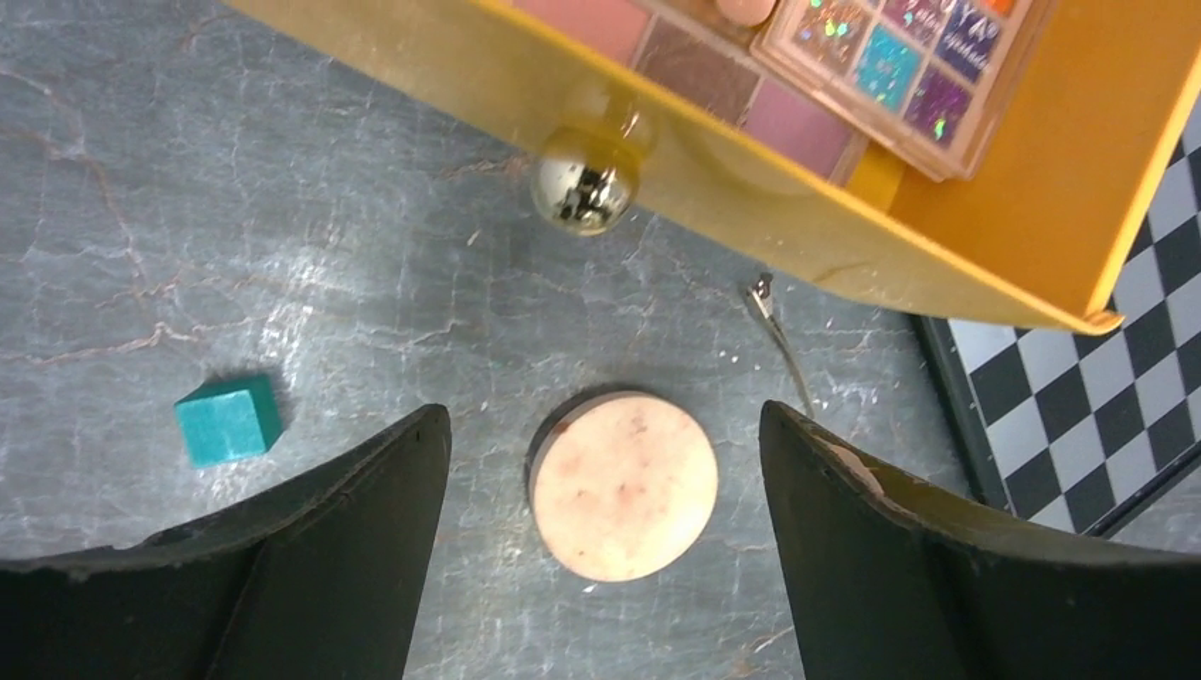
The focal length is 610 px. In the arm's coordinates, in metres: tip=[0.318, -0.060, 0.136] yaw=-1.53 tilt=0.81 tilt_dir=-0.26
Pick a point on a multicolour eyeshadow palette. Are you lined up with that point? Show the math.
Multicolour eyeshadow palette: pixel (911, 64)
Where the gripper would land if lowered straight down: (519, 351)
Gap right in the image ≈ 0.082 m
Gap up in the image ≈ 0.089 m
Image right, in the arm's axes = (cos(yaw), sin(yaw)) = (cos(-1.53), sin(-1.53)) = (0.041, -0.999)
Image up, in the arm's axes = (-sin(yaw), cos(yaw)) = (0.999, 0.041)
Move = gap right * image right + gap up * image up = 0.082 * (0.041, -0.999) + 0.089 * (0.999, 0.041) = (0.092, -0.078) m
Target = tip + move = (0.318, -0.060) + (0.092, -0.078) = (0.410, -0.138) m
Distance to move = sqrt(0.092^2 + (-0.078)^2) = 0.121 m
Lined up (within 0.02 m)? 0.121 >= 0.02, so no
